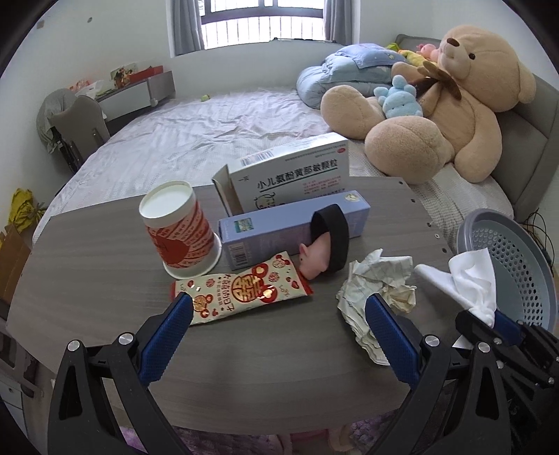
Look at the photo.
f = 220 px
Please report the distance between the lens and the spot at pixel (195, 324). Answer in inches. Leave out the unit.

6.8

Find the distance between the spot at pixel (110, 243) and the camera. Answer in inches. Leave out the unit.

9.3

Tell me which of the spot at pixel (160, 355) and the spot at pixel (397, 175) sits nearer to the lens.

spot at pixel (160, 355)

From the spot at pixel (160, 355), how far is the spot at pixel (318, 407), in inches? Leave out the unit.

5.0

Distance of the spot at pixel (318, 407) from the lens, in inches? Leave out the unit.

4.9

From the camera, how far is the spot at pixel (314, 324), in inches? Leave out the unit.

6.8

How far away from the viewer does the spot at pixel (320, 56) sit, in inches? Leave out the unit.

47.5

